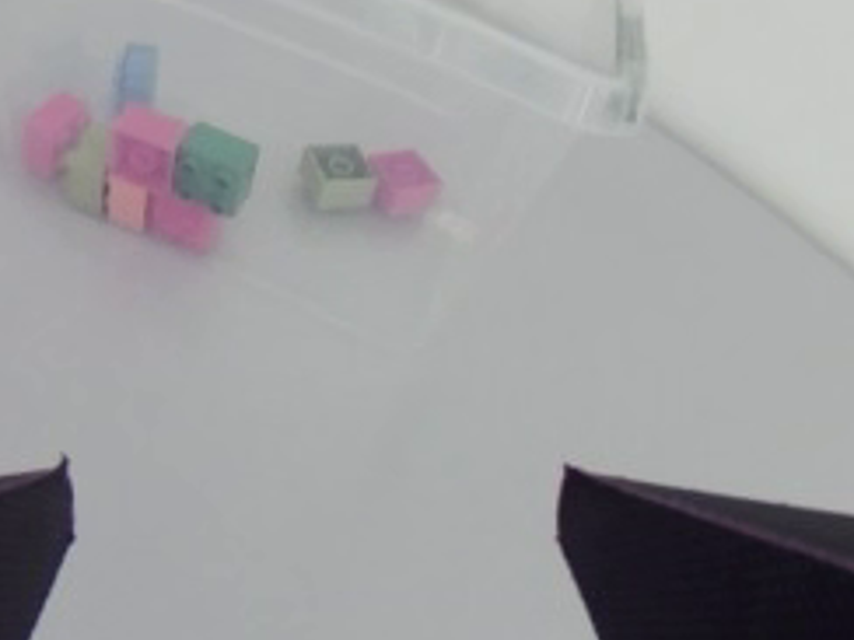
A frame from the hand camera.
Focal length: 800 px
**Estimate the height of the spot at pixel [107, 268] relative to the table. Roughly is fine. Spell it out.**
zero millimetres

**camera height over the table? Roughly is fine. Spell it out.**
two hundred eighty-three millimetres

